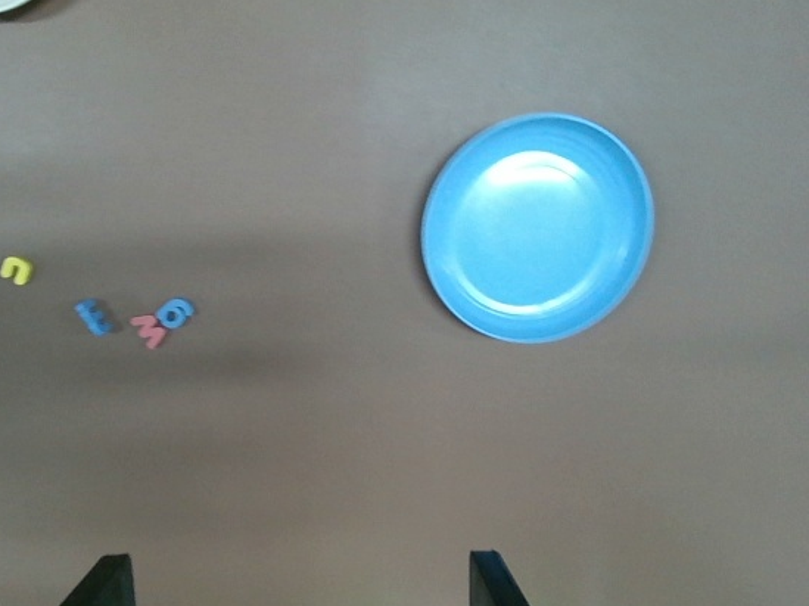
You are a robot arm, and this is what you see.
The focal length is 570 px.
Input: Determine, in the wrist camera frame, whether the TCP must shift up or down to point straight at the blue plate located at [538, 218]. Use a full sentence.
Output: In the camera picture, the vertical way to aim at the blue plate is up.
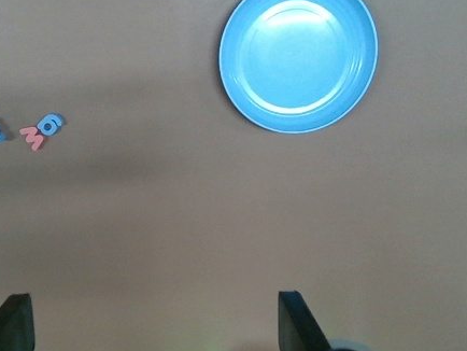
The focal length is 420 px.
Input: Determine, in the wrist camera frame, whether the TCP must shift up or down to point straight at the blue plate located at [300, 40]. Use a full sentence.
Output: In the camera picture, the vertical way to aim at the blue plate is up.
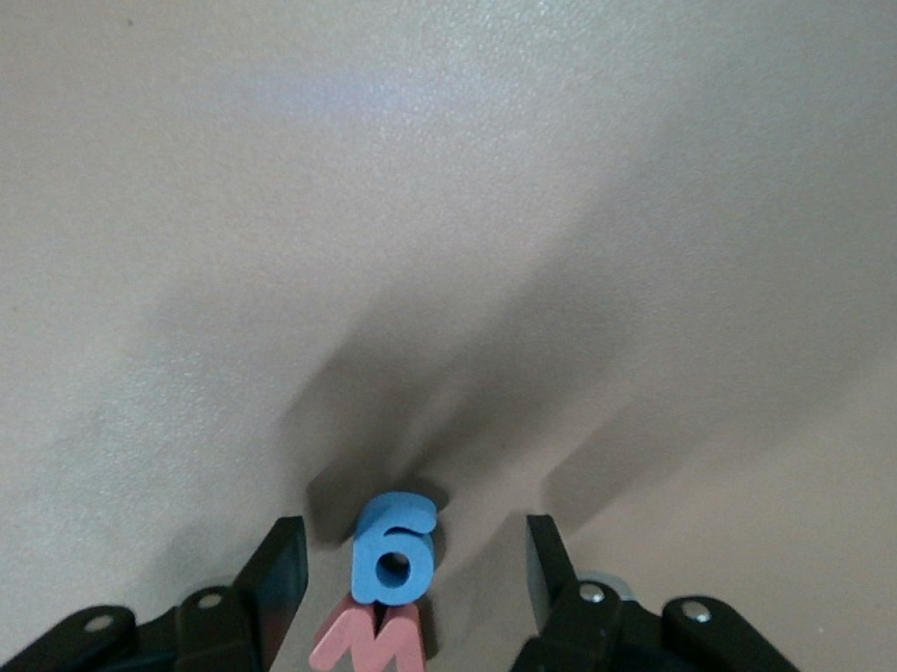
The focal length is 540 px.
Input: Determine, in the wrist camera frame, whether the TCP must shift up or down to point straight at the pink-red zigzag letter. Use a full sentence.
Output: In the camera picture, the vertical way to aim at the pink-red zigzag letter is down.
